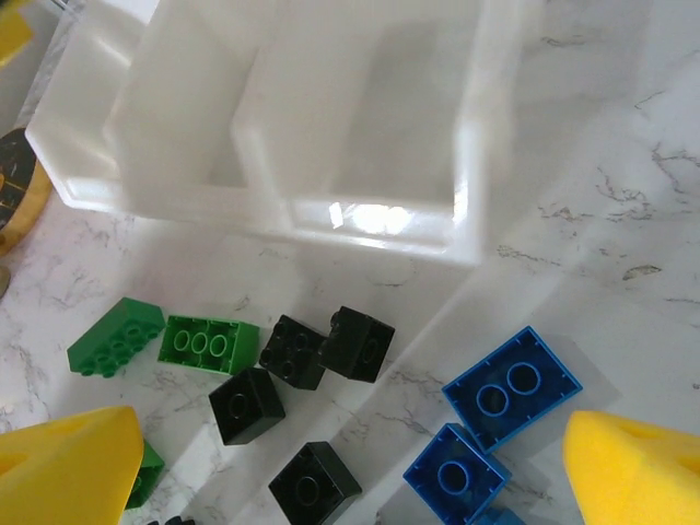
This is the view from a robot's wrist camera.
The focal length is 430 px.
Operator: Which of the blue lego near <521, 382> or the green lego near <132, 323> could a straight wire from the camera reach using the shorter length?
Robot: the blue lego
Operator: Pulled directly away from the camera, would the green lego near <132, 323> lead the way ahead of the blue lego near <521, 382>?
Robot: yes
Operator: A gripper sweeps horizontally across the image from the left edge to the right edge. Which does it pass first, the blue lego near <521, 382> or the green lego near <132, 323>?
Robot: the green lego
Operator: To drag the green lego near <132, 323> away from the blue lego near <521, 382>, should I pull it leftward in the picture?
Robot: yes
